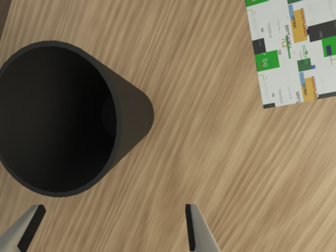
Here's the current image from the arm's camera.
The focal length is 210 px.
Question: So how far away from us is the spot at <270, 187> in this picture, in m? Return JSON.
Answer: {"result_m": 0.204}

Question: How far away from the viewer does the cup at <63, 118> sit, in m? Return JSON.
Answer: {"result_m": 0.177}

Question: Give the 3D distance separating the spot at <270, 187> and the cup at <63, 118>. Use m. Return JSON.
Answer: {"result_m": 0.200}

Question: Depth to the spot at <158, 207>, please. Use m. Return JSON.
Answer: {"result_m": 0.228}

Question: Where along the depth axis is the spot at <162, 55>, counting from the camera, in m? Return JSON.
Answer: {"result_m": 0.213}

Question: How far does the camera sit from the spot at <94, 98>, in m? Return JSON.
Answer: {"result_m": 0.208}

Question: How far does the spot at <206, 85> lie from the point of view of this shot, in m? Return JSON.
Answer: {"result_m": 0.208}

